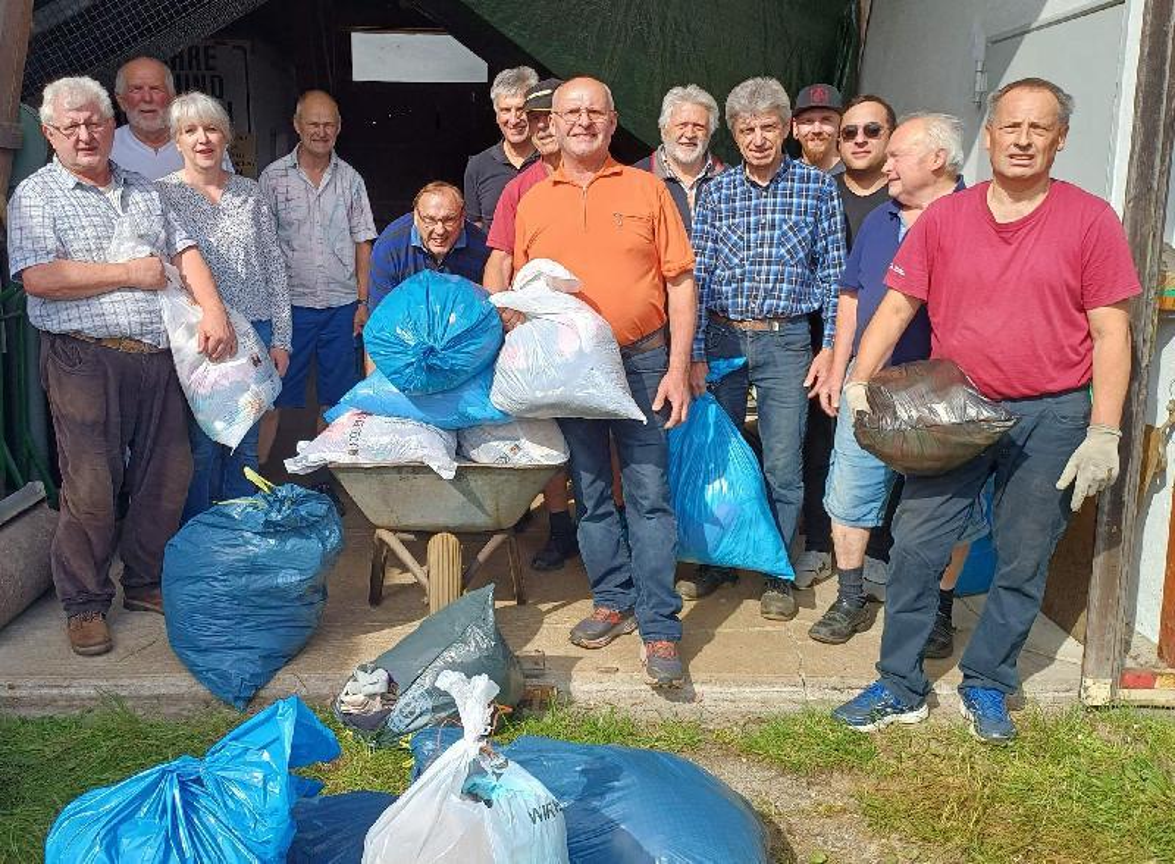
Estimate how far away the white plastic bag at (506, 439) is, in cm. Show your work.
Edges: (458, 442), (566, 443)
True span ≈ 35.5 cm
Apparent span = √((566 - 458)² + (443 - 442)²) = 108 px
Focal length ≈ 1140 px
Distance from the camera = focal length · true span / apparent span = 1140 · 35.5 / 108 = 374.7 cm
